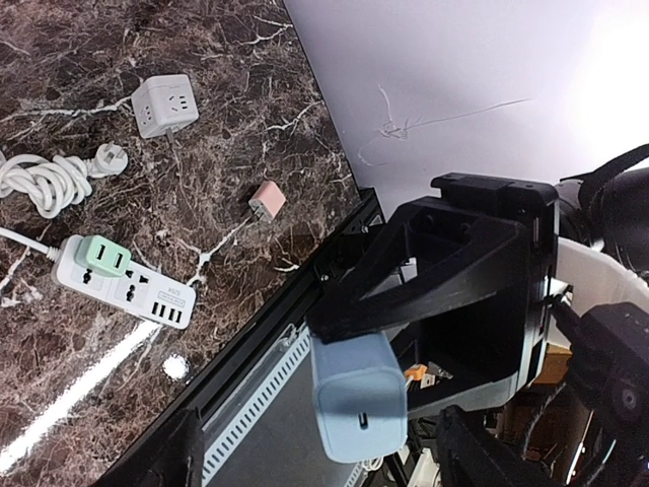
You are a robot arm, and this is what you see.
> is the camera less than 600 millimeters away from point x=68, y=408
yep
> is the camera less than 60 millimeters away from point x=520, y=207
nope
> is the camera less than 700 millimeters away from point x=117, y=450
yep
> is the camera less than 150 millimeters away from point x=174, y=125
nope
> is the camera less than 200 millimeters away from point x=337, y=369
yep
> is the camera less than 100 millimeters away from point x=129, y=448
nope
